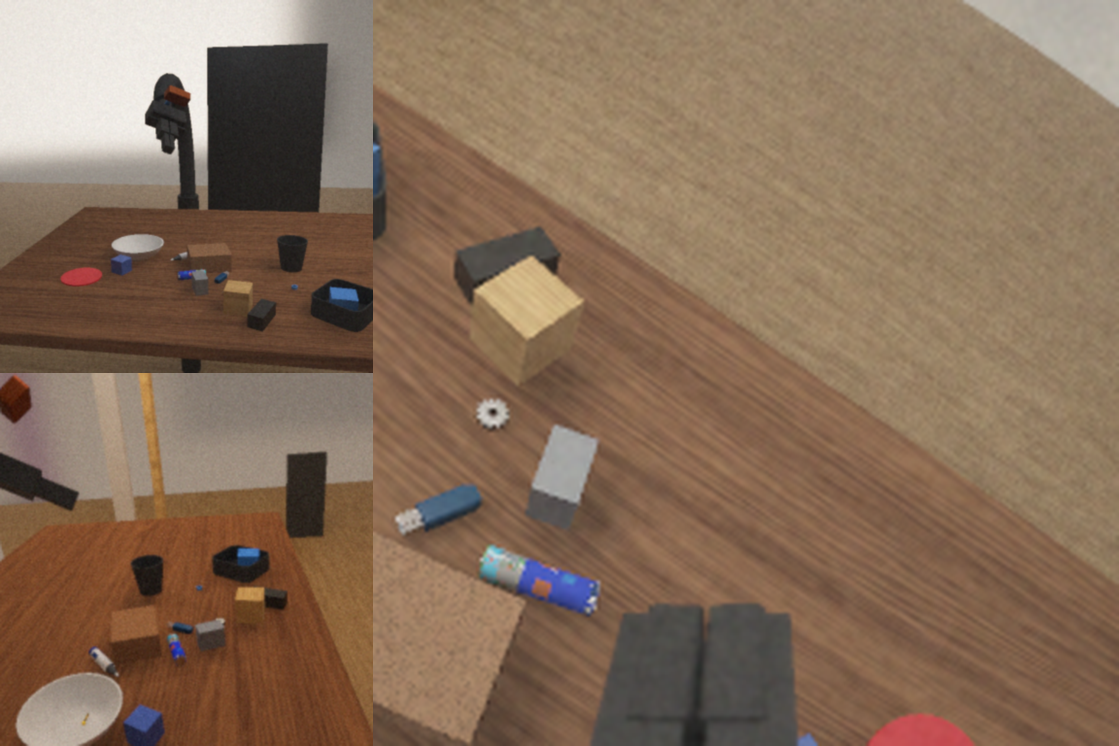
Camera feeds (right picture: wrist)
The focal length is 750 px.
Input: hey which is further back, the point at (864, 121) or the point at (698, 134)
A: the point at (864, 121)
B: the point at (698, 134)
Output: A: the point at (864, 121)
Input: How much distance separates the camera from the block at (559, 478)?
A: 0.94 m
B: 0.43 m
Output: B: 0.43 m
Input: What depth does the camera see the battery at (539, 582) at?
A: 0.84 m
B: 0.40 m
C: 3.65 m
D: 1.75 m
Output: B: 0.40 m
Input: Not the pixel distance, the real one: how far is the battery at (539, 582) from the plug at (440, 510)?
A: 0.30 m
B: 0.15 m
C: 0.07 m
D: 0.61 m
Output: C: 0.07 m
